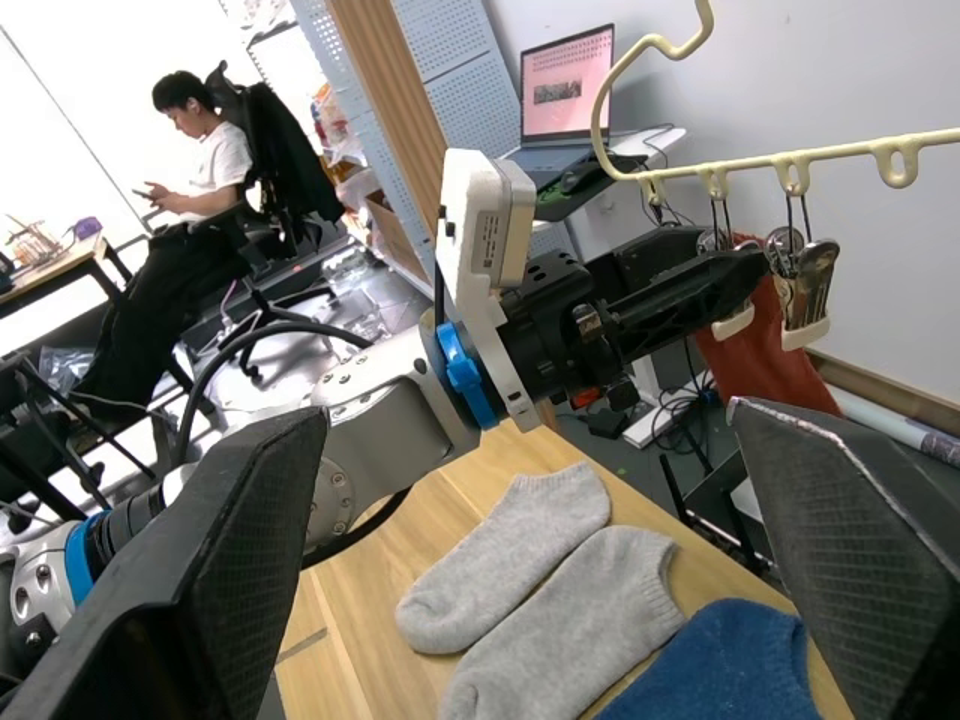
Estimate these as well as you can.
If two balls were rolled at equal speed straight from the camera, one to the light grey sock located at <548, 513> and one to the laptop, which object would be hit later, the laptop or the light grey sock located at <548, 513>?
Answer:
The laptop.
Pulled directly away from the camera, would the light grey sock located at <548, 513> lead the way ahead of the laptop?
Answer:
No.
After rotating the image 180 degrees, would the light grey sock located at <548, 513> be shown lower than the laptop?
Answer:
No.
